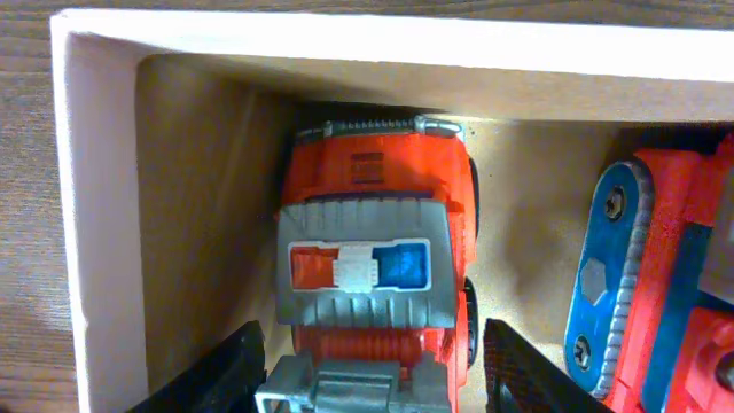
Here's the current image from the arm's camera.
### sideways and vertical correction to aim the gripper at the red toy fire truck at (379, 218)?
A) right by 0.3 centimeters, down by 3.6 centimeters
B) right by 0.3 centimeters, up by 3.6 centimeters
B

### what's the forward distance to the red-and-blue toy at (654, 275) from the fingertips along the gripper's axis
1.4 centimeters

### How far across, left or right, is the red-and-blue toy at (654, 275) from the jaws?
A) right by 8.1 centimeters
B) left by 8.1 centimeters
A

